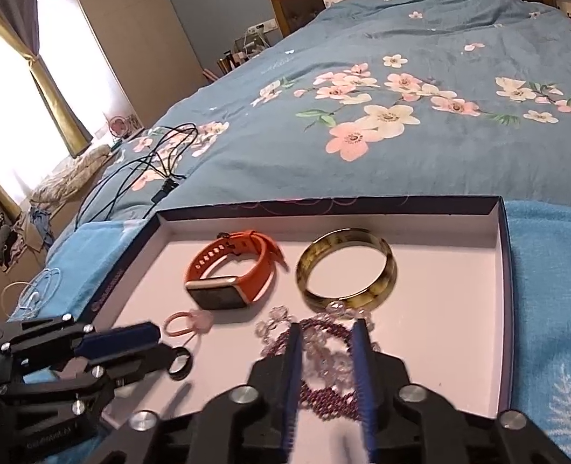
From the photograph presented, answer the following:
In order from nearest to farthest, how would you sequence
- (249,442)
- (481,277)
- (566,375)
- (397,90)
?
(249,442) → (566,375) → (481,277) → (397,90)

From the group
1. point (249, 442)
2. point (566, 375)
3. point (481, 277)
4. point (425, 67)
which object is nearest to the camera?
point (249, 442)

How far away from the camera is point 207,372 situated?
188 mm

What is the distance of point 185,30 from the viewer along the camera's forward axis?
8.009 ft

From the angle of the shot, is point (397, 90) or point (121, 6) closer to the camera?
point (397, 90)

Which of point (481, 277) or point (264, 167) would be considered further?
point (264, 167)

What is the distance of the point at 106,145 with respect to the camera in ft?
6.848

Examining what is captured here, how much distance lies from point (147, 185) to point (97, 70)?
6.649 feet

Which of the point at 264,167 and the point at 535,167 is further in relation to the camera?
the point at 264,167

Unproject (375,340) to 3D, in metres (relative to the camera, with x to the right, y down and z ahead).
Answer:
(0.046, 0.057, 0.162)

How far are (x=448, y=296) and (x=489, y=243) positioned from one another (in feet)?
0.147

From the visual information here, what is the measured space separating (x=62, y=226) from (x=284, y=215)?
7.018 ft

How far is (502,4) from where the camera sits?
3.282 feet

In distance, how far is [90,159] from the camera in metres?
1.978

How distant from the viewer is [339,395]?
14.6 centimetres

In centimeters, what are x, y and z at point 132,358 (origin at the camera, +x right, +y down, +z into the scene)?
(-8.9, 7.0, 16.5)

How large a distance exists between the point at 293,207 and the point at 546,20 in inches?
55.74

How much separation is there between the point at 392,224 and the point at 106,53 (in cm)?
257.7

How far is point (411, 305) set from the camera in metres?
0.168

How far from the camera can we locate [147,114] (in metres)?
2.317

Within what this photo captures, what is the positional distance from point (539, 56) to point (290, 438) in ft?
3.196

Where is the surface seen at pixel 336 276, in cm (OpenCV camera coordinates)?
(3.2, 2.8, 20.4)

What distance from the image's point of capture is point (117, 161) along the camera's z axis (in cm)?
105.6
